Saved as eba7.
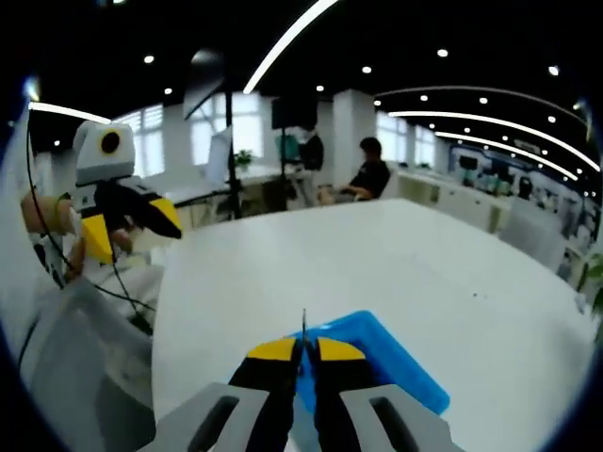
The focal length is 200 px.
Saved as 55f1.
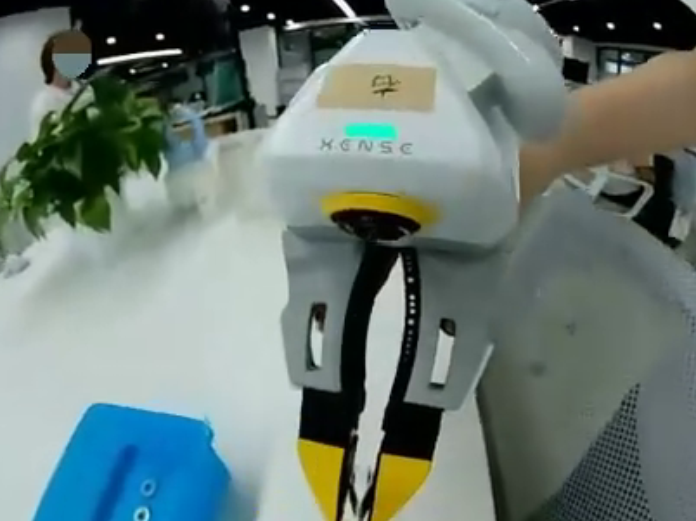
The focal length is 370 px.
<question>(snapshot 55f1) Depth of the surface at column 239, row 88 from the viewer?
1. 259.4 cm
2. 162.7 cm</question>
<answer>2</answer>
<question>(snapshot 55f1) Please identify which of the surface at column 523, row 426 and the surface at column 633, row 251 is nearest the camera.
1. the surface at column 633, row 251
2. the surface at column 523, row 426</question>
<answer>1</answer>
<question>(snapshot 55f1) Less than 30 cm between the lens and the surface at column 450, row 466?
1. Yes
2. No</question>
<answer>1</answer>
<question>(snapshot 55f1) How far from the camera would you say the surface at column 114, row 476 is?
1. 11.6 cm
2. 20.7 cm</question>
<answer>2</answer>
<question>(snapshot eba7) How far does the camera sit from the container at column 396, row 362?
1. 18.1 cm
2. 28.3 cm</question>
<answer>1</answer>
